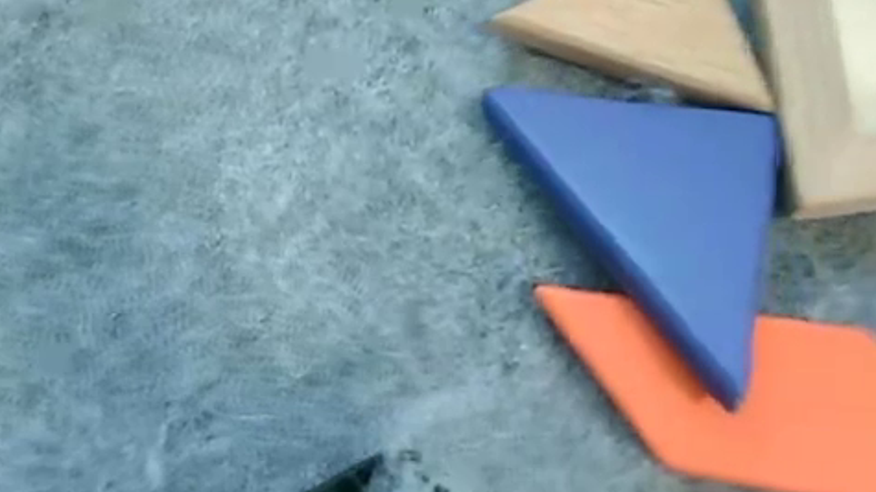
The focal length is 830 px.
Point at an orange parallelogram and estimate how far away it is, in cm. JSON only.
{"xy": [792, 408], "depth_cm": 11.9}
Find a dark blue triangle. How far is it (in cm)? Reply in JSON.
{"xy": [653, 205], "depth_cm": 12.4}
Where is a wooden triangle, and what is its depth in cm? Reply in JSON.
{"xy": [642, 21], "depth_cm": 13.2}
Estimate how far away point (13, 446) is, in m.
0.16
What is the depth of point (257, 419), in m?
0.15
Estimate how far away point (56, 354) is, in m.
0.16
